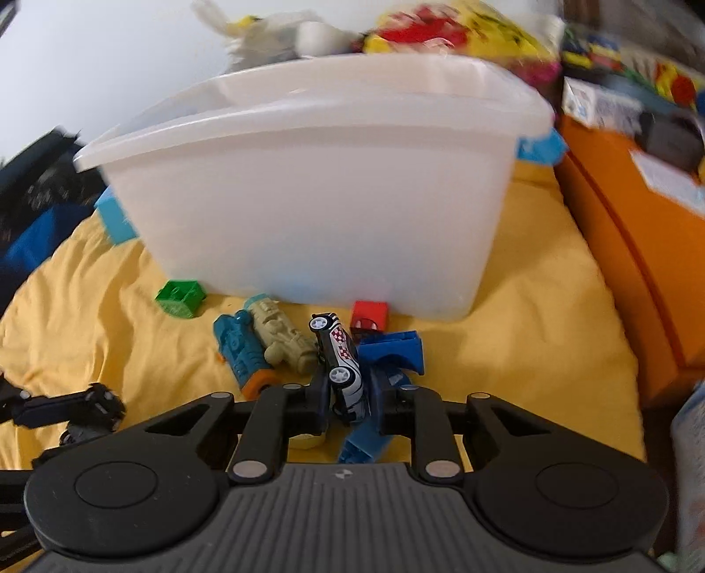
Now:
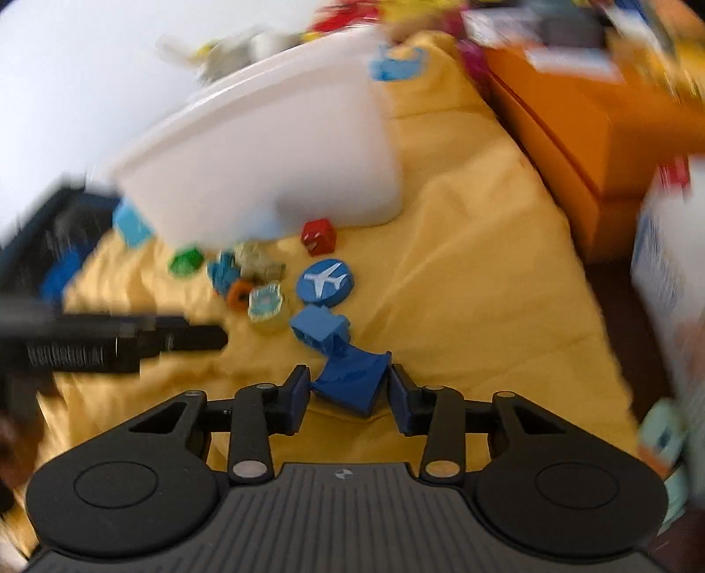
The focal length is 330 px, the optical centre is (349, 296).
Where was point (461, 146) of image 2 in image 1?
[534, 234]
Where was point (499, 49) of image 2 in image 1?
[592, 130]
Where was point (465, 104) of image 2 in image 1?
[539, 180]
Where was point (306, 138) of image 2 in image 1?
[405, 207]
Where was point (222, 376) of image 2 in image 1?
hidden
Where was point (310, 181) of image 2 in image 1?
[384, 258]
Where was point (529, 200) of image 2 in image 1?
[608, 336]
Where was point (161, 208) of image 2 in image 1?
[161, 226]
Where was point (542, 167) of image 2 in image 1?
[613, 286]
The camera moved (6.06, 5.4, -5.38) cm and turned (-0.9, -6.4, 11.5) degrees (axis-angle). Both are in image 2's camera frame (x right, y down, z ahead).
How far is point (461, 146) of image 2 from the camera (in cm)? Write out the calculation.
In image 1: (534, 234)
Lens distortion: too large to triangulate
Depth by eye: about 27.7 cm
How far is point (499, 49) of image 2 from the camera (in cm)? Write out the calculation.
In image 1: (592, 130)
Lens distortion: too large to triangulate
Depth by eye: about 24.6 cm
